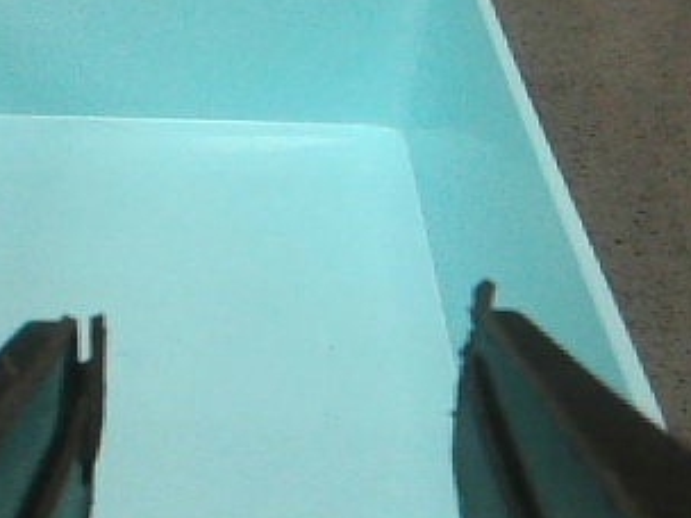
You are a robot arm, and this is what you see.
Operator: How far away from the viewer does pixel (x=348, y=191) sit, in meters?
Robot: ~0.44 meters
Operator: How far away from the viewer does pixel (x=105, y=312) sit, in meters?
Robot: ~0.38 meters
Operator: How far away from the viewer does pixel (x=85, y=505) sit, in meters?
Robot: ~0.11 meters
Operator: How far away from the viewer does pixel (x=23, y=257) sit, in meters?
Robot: ~0.40 meters
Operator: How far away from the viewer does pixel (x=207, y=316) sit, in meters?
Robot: ~0.38 meters
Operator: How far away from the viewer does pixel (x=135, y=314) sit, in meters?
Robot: ~0.38 meters
